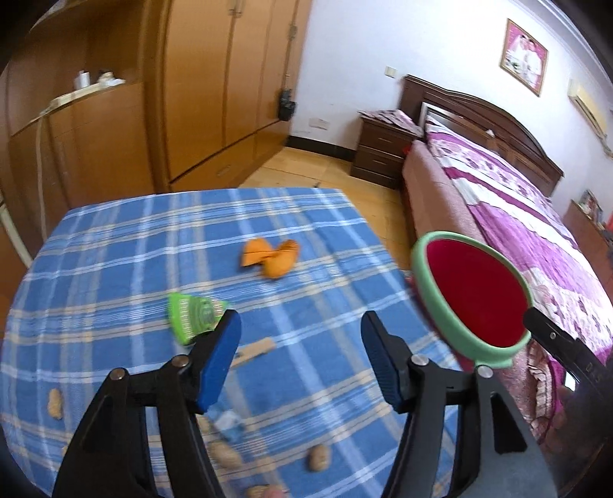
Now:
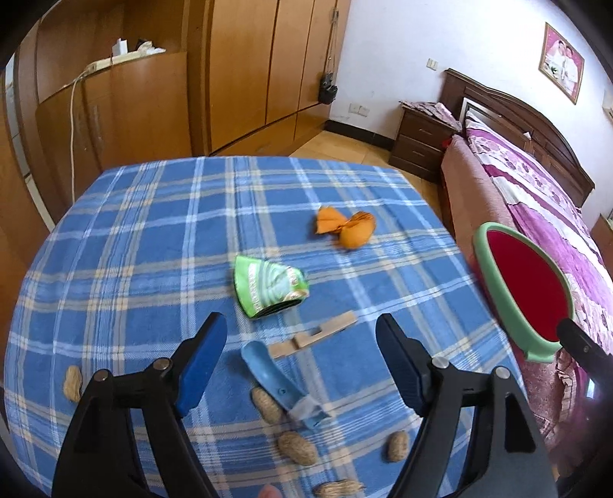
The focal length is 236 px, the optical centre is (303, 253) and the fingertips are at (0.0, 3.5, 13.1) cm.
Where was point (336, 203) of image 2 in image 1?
[267, 233]
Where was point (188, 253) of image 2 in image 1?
[137, 290]
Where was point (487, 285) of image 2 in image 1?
[424, 299]
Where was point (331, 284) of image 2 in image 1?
[255, 313]
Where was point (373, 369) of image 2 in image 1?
[292, 389]
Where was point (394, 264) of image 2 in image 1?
[321, 288]
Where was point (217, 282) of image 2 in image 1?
[159, 315]
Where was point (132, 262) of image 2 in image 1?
[93, 300]
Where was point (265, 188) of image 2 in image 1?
[204, 223]
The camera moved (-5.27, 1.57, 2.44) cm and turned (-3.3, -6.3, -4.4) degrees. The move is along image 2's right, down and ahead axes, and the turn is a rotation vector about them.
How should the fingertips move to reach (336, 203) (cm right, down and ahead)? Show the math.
Match in image 1: (267, 233)
Lens distortion: small
With the camera's turn undone = (267, 233) rotated by (3.3, 6.3, 4.4) degrees = (295, 218)
Shift in x = 295 - 336 = -41 px
Pixels from centre = 295 - 303 = -8 px
Depth = (focal length * move right - pixels from centre * move ahead) / shift = (236 * (-5.27) - (-8) * 2.44) / (-41) = (-1243.72 - (-19.52)) / (-41) = -1224.2 / (-41) = 29.9 cm
Right of the camera = (x - centre x) * depth / focal length = (336 - 303) * 29.9 / 236 = 4.2 cm
Down from the camera = (y - centre y) * depth / focal length = (203 - 253) * 29.9 / 236 = -6.3 cm
Offset = (right, down, depth) - fingertips = (4.2, -6.3, 29.9) - (0.0, 3.5, 13.1) = (4.2, -9.8, 16.8) cm
If I closed now, would that point be between the fingertips? no
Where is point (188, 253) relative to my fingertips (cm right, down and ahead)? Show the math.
Match in image 1: (137, 290)
Lens distortion: too large to triangulate
Estimated depth ~ 21.3 cm
Right of the camera ~ -11.3 cm
Down from the camera ~ 0.0 cm
Offset = (right, down, depth) - fingertips = (-11.3, 0.0, 21.3) - (0.0, 3.5, 13.1) = (-11.3, -3.5, 8.2) cm
If I closed now, would that point be between the fingertips? no
